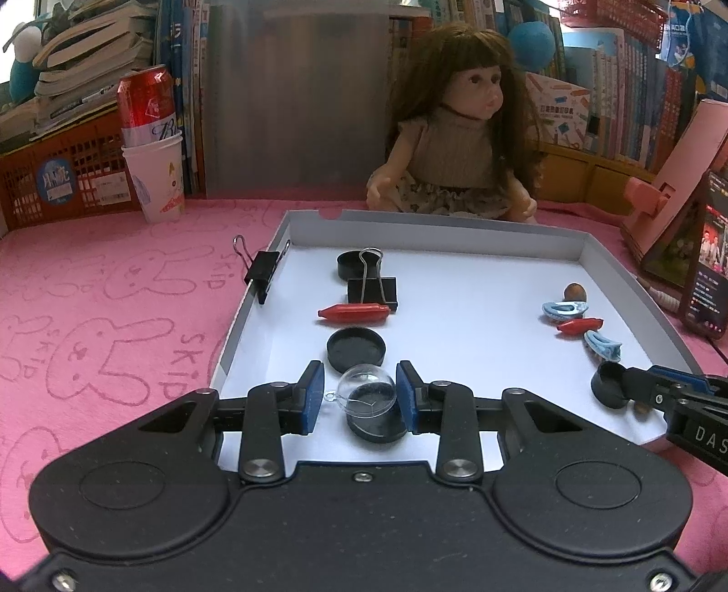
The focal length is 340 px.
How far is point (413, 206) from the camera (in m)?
0.36
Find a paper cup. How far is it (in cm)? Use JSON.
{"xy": [152, 145], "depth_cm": 29.1}
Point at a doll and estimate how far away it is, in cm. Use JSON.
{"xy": [455, 136], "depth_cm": 32.0}
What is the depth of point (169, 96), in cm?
28.1
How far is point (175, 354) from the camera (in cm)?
19.1
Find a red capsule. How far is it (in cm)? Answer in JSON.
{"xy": [355, 313], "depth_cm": 21.5}
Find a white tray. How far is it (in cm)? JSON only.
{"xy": [436, 227], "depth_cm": 29.2}
